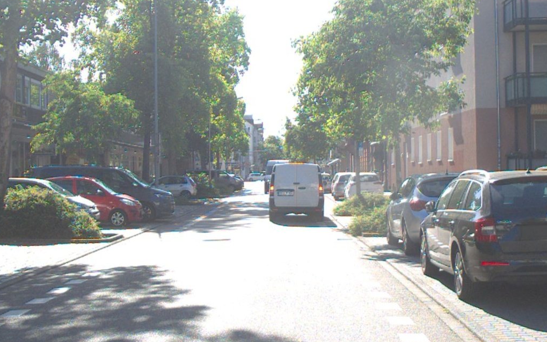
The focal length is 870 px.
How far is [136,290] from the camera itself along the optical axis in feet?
39.2

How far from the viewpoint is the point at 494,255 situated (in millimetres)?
9626

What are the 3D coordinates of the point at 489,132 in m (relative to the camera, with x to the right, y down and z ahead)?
(8.37, -1.42, 33.52)

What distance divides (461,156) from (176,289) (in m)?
26.5

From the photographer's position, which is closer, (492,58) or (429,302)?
(429,302)

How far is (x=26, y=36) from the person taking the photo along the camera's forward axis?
2105 cm

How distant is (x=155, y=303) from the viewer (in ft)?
35.0

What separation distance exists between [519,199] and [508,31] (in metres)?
25.3

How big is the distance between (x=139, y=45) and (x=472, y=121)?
1851 centimetres

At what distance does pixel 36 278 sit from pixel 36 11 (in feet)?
28.3

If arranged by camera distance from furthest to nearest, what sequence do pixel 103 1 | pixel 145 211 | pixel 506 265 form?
pixel 145 211
pixel 103 1
pixel 506 265

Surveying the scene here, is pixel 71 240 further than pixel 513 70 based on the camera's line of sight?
No

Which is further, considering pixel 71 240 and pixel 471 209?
pixel 71 240

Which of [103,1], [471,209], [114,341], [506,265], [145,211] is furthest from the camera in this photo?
[145,211]

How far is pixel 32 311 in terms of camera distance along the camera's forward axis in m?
10.6

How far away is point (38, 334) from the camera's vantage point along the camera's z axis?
346 inches

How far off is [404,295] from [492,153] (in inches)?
930

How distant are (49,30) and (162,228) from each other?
813 cm

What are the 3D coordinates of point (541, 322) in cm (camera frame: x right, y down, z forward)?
(267, 144, 865)

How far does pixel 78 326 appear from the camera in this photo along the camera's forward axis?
363 inches

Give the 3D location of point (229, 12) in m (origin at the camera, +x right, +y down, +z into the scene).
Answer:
(-2.92, -10.03, 57.55)

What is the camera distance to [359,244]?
19.2m

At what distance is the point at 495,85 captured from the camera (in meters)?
33.5
